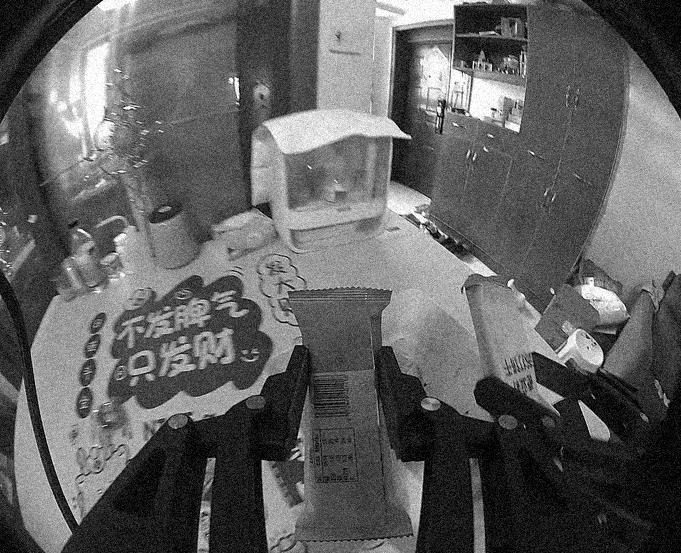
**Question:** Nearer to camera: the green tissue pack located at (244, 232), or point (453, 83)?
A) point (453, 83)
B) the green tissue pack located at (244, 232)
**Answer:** B) the green tissue pack located at (244, 232)

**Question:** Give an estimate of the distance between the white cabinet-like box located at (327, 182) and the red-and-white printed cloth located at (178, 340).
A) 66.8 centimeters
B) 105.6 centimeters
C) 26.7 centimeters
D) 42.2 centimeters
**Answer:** D) 42.2 centimeters

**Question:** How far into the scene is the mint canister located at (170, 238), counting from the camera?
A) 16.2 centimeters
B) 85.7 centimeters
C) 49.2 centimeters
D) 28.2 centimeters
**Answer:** C) 49.2 centimeters

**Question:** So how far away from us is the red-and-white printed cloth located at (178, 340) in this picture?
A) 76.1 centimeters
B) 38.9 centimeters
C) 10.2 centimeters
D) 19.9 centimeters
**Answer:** B) 38.9 centimeters

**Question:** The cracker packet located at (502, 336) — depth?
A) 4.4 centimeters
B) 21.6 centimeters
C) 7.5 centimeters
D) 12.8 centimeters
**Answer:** D) 12.8 centimeters

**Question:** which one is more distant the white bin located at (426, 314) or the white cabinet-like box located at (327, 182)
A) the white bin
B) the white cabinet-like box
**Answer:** B) the white cabinet-like box

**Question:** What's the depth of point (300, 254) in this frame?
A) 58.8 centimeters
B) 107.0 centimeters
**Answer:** A) 58.8 centimeters

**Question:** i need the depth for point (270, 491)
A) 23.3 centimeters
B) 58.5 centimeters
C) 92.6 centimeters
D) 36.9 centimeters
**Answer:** A) 23.3 centimeters

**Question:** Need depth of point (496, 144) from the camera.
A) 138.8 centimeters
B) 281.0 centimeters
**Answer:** A) 138.8 centimeters

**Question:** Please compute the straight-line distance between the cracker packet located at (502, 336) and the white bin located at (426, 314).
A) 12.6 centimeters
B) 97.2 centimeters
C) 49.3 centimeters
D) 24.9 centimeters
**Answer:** D) 24.9 centimeters

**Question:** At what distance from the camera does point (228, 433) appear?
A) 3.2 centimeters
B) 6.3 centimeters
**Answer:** B) 6.3 centimeters

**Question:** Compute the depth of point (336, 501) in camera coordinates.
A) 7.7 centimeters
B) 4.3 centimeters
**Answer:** A) 7.7 centimeters

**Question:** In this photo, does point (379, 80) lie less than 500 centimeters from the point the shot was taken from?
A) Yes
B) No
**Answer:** A) Yes

